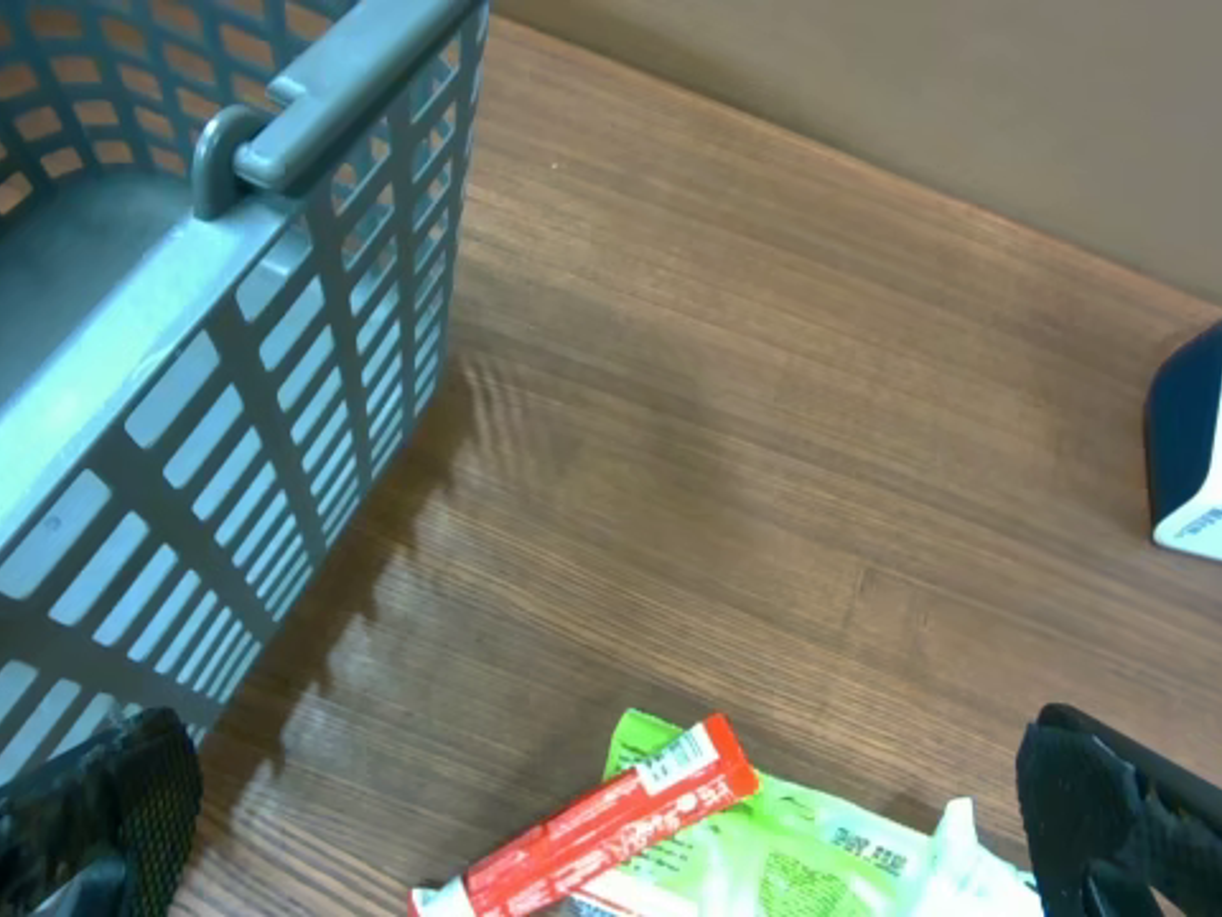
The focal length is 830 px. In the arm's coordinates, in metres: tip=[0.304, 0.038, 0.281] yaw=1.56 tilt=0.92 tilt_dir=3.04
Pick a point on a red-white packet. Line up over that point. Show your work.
Red-white packet: at (693, 778)
Going straight down, the gripper lands at: (523, 835)
Offset right in the picture ≈ 0.068 m
Offset up in the picture ≈ 0.022 m
Picture right, in the arm's axes = (cos(yaw), sin(yaw)) = (cos(1.56), sin(1.56)) = (0.011, 1.000)
Picture up, in the arm's axes = (-sin(yaw), cos(yaw)) = (-1.000, 0.011)
Move = offset right · picture right + offset up · picture up = 0.068 · (0.011, 1.000) + 0.022 · (-1.000, 0.011) = (-0.021, 0.068) m
New position = tip + move = (0.304, 0.038) + (-0.021, 0.068) = (0.283, 0.106) m
Length of the move = √((-0.021)² + 0.068²) = 0.071 m
Lined up to begin with (within 0.02 m)? 0.071 ≥ 0.02, so no
